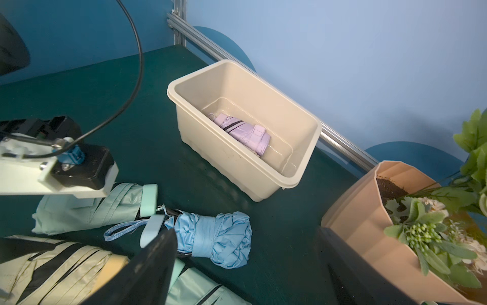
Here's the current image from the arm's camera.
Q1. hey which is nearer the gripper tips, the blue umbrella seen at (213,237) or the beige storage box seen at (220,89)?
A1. blue umbrella

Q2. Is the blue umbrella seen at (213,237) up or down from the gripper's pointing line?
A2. down

